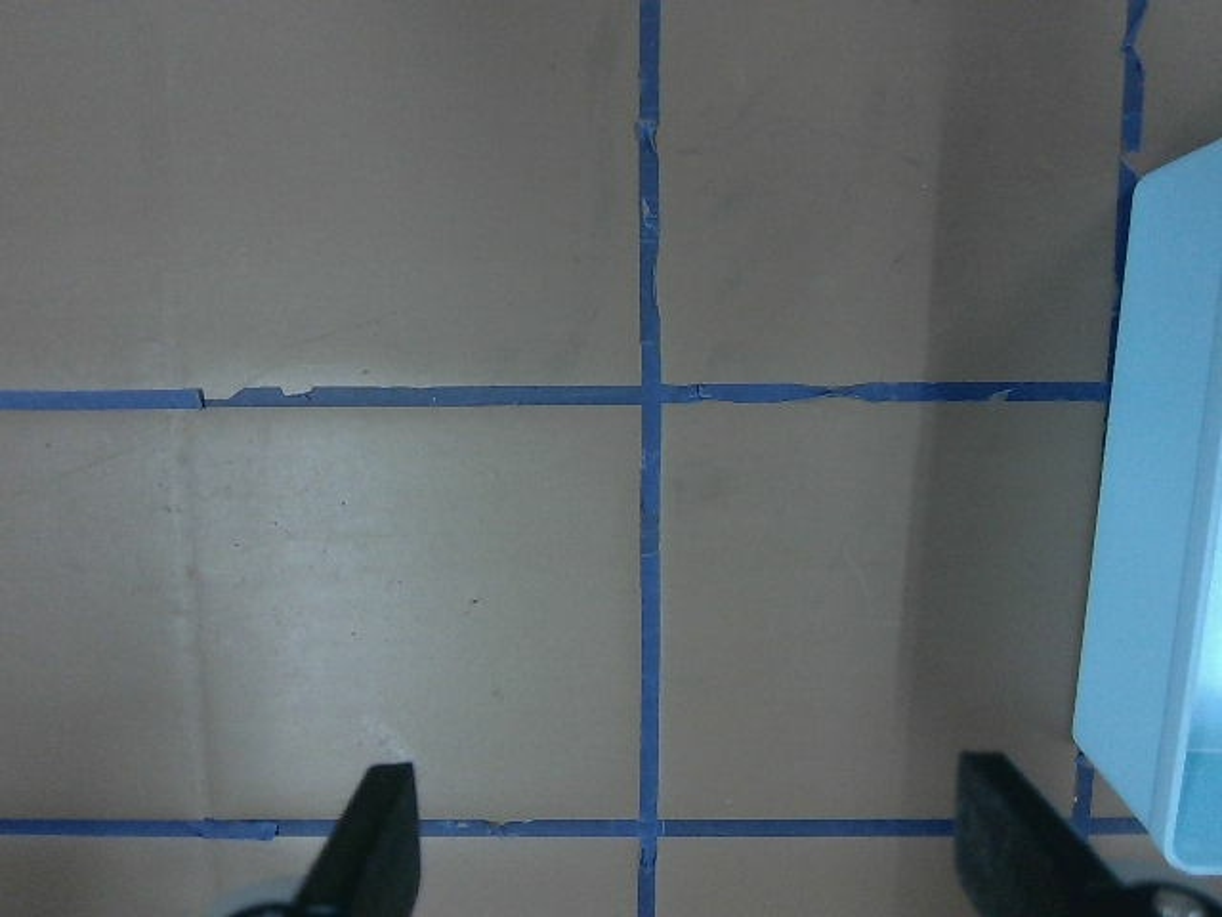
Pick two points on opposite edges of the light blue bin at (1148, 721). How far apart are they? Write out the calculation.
Physical size ≈ 30.1 cm
Opposite edges: (1148, 176), (1148, 830)
Size in the image = 830 - 176 = 654 px
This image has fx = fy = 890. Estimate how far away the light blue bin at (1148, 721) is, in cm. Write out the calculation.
Distance from the camera = focal length × physical size / size in the image = 890 × 30.1 / 654 = 41.0 cm
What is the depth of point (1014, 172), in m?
0.434
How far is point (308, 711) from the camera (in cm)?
48.0
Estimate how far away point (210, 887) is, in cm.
49.7
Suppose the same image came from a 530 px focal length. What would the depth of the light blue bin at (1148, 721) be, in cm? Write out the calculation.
Distance from the camera = focal length × physical size / size in the image = 530 × 30.1 / 654 = 24.4 cm
